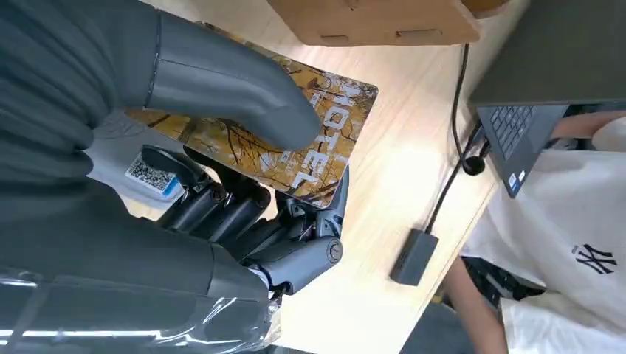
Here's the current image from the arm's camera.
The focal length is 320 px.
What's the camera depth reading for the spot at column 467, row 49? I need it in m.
The camera is 0.391 meters from the spot at column 467, row 49.
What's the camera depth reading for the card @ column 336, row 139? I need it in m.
The camera is 0.123 meters from the card @ column 336, row 139.
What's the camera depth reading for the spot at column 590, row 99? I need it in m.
The camera is 0.261 meters from the spot at column 590, row 99.
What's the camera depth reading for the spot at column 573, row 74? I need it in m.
The camera is 0.287 meters from the spot at column 573, row 74.
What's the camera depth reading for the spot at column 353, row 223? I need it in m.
The camera is 0.364 meters from the spot at column 353, row 223.
